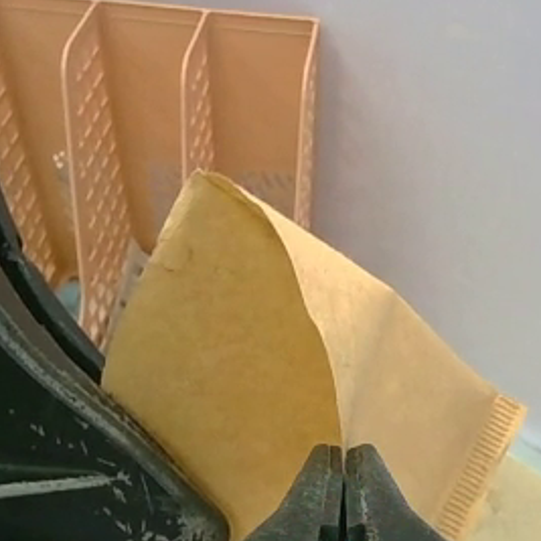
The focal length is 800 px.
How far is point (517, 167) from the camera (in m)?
0.549
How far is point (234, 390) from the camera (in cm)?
16.2
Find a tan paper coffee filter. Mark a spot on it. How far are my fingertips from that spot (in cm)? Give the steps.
Where the fingertips would meet: pixel (343, 459), depth: about 15.0 cm
Tan paper coffee filter: pixel (258, 349), depth: about 15.7 cm
Ahead = object depth - fingertip depth = 15.7 - 15.0 = 0.7 cm
Right of the fingertips: about -1.7 cm
Down from the fingertips: about -2.1 cm
Straight-line distance = sqrt(ahead^2 + right^2 + down^2) = sqrt(0.7^2 + (-1.7)^2 + (-2.1)^2) = 2.8 cm
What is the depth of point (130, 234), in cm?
71.2
